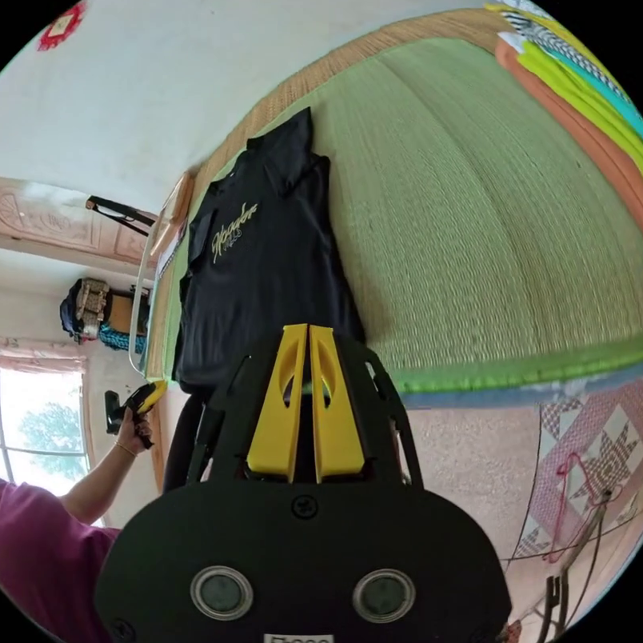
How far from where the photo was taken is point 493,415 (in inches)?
25.68

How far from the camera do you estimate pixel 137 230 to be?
4.682 feet

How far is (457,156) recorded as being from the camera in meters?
0.244

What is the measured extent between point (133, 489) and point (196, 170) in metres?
4.432

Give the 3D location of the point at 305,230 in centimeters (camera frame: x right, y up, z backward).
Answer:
(-2.7, 16.4, -38.7)

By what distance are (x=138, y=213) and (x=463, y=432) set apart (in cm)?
241.2

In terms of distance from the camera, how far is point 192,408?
54.1 centimetres

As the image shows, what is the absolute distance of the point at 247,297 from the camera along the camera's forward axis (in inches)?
18.43

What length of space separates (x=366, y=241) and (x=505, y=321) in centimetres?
22.1

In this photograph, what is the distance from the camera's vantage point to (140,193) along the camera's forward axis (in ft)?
3.673

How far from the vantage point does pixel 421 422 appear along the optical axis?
2.671 feet

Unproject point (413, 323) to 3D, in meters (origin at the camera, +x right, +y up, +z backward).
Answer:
(0.112, -0.002, -0.259)

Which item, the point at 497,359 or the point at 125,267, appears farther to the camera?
the point at 125,267

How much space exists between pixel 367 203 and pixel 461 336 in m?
0.252

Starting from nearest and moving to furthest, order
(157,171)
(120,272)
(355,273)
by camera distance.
(355,273)
(157,171)
(120,272)

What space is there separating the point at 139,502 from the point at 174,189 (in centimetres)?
447.1

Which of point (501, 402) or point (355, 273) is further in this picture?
point (355, 273)

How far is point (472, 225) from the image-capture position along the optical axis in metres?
0.229

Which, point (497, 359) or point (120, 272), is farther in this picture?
point (120, 272)

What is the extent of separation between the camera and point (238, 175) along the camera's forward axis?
0.640m

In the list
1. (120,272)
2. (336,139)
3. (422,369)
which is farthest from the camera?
(120,272)

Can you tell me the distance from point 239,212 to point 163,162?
3.473 ft

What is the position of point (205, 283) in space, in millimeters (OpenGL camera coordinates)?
(-358, 121, -631)
